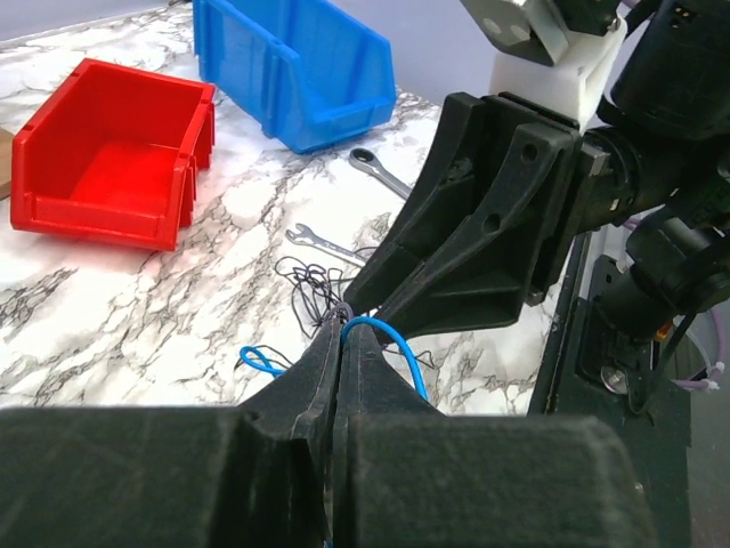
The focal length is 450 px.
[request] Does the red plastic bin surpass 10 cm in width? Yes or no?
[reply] yes
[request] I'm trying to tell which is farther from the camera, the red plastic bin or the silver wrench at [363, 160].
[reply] the silver wrench
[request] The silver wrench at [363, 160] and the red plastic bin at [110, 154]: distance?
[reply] 27.7 cm
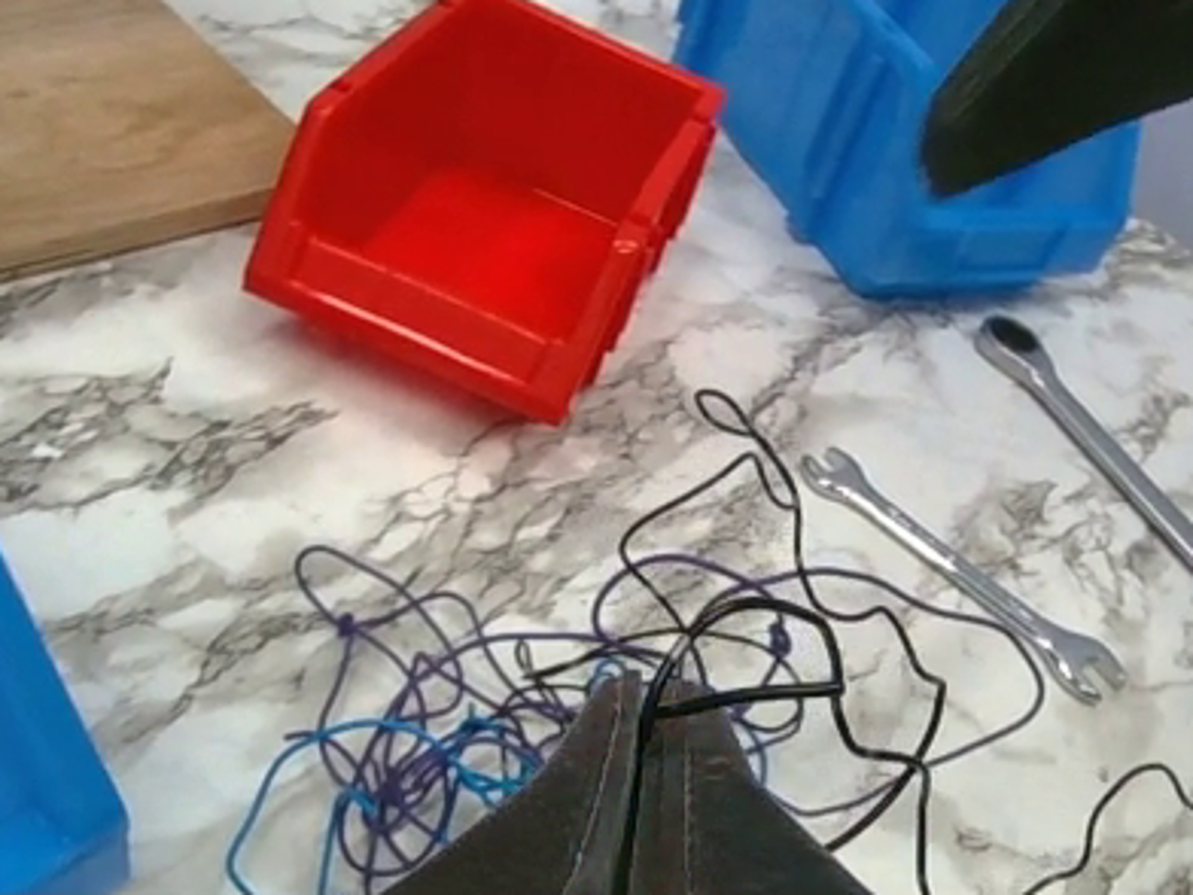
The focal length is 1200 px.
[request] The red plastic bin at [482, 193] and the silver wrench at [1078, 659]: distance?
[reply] 32.2 cm
